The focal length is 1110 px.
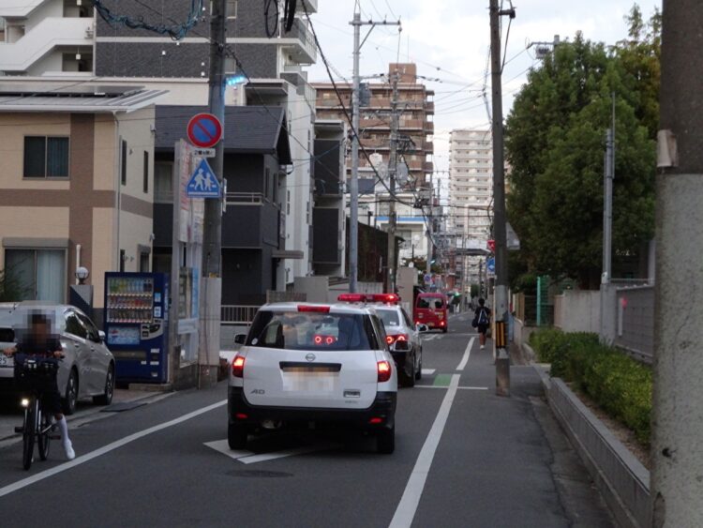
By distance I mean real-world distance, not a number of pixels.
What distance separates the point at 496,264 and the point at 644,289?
6808mm

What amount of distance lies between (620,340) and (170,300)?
867cm

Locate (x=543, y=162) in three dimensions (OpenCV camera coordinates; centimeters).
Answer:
(773, -408, 4484)

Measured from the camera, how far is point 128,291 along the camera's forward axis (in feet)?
70.1

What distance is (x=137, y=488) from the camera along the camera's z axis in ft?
33.8

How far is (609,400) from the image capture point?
45.0ft

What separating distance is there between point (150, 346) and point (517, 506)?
40.9 ft

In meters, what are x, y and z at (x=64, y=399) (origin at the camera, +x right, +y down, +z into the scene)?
(-4.21, 1.98, 16.31)

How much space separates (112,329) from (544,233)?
25.3 meters

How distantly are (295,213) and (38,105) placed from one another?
2722 centimetres

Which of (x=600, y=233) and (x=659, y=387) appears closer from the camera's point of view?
(x=659, y=387)

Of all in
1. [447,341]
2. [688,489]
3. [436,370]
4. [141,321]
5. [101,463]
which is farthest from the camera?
[447,341]

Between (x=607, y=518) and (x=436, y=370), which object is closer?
(x=607, y=518)

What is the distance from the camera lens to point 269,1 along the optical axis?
21.1 metres

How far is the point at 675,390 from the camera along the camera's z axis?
496 cm

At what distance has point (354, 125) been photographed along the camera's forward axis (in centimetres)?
4612

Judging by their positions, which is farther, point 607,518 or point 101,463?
point 101,463

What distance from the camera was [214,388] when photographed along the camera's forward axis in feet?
74.9

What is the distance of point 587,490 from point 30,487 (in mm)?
5417

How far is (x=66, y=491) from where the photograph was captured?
10.1 m

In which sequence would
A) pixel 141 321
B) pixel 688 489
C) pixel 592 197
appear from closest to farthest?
pixel 688 489 → pixel 141 321 → pixel 592 197

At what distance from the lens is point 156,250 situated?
138 feet

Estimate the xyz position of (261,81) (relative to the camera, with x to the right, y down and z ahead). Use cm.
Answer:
(-450, -909, 5531)
